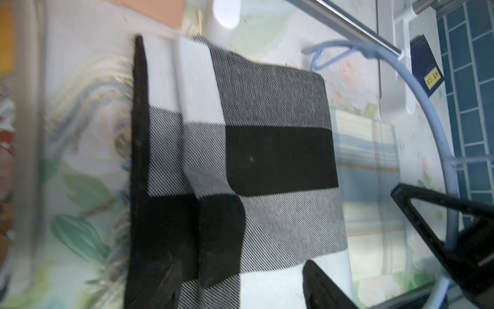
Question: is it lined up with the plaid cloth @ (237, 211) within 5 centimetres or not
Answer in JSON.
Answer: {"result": true}

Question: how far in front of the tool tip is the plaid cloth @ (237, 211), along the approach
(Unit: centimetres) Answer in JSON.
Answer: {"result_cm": 6.7}

